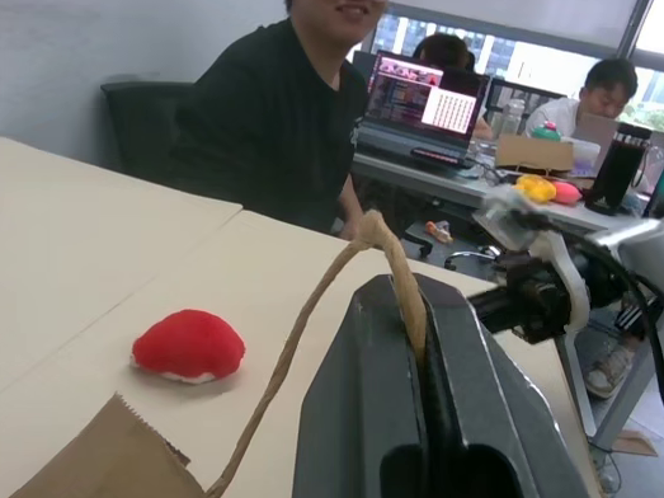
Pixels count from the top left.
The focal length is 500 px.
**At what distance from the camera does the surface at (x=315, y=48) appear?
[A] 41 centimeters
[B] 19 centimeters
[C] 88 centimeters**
C

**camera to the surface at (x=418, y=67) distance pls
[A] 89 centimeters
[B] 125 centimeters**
B

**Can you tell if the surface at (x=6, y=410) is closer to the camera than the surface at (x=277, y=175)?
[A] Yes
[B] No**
A

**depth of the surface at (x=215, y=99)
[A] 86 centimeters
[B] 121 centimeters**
A

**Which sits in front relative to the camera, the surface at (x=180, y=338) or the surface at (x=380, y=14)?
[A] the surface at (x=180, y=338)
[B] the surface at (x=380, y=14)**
A

